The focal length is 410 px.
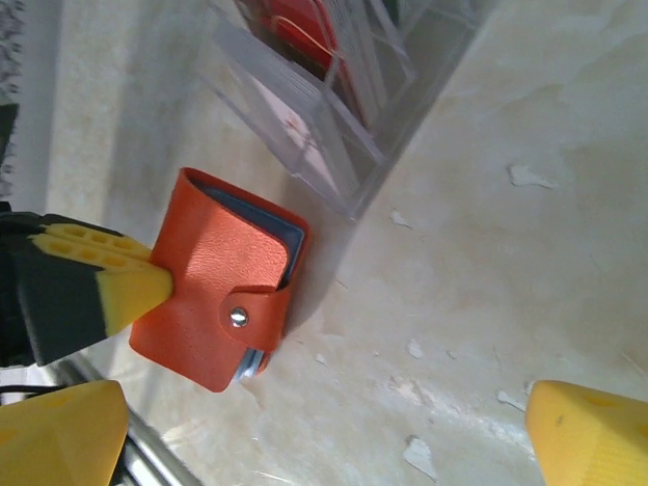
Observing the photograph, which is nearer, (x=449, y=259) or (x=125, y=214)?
(x=449, y=259)

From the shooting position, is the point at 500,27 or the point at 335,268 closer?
the point at 500,27

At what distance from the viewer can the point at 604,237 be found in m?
0.123

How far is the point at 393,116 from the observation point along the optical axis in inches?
6.70

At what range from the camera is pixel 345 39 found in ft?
0.419

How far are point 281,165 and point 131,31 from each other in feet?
0.932

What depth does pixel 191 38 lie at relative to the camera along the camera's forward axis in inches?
12.18

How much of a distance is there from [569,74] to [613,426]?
0.111m

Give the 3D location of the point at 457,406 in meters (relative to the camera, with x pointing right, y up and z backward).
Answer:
(0.050, -0.062, -0.153)

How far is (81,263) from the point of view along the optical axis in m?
0.186

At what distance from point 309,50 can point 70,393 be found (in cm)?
12.8

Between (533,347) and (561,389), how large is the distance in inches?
2.27

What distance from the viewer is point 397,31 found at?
137 millimetres

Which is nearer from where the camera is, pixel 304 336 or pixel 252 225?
pixel 252 225

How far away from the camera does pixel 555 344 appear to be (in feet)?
0.429

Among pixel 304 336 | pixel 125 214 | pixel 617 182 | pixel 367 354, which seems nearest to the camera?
pixel 617 182

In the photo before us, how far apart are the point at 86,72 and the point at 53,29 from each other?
0.225 m

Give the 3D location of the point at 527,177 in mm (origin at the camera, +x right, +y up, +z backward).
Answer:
(69, 23, -139)

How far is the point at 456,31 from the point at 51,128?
2.083 ft

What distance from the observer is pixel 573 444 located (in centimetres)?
7.7

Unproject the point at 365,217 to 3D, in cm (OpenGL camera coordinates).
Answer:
(1.9, 1.2, -18.7)

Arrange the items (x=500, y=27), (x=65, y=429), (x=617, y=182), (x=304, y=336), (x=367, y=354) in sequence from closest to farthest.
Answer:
(x=65, y=429), (x=617, y=182), (x=500, y=27), (x=367, y=354), (x=304, y=336)

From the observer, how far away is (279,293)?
19.3 cm
